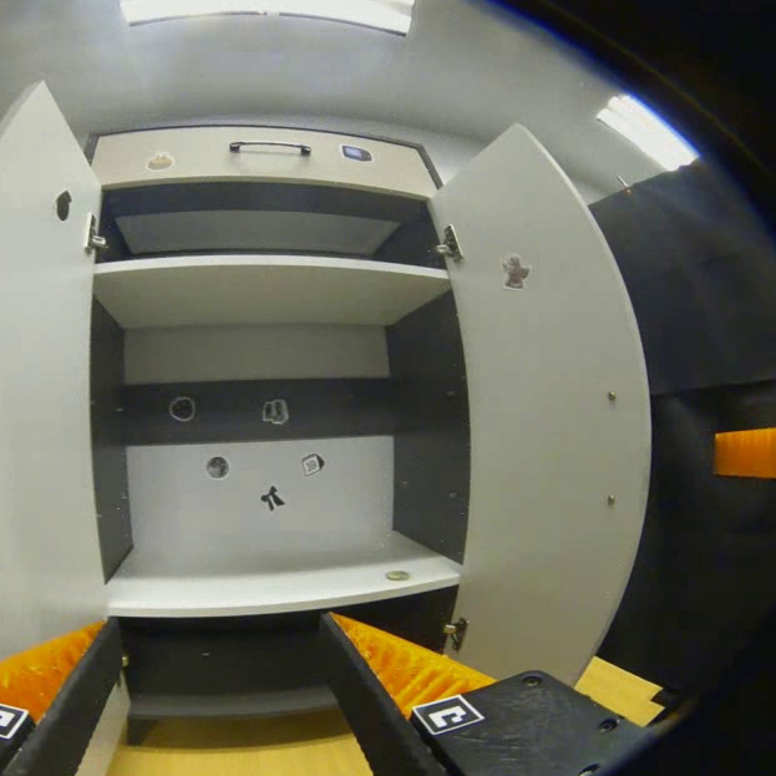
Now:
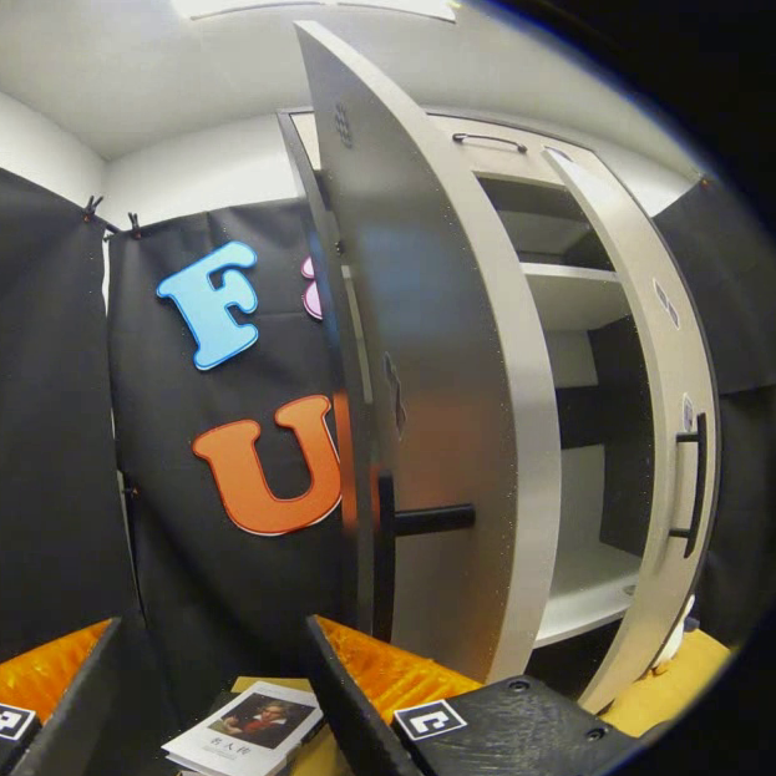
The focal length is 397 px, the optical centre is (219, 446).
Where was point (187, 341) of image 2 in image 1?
hidden
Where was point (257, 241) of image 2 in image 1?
hidden
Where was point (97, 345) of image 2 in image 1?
out of view
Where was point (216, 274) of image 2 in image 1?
hidden
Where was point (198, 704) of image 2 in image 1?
hidden
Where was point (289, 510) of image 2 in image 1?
hidden
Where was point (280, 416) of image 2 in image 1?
hidden
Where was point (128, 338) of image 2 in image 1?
out of view
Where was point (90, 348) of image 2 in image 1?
out of view
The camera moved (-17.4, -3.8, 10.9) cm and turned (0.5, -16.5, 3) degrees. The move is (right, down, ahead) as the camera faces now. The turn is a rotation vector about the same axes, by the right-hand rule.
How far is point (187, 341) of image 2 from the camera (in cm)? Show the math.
In image 1: hidden, so can't triangulate
Depth by eye ≈ 95.2 cm
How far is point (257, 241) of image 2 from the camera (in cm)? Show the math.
In image 1: hidden, so can't triangulate
Depth by eye ≈ 89.0 cm
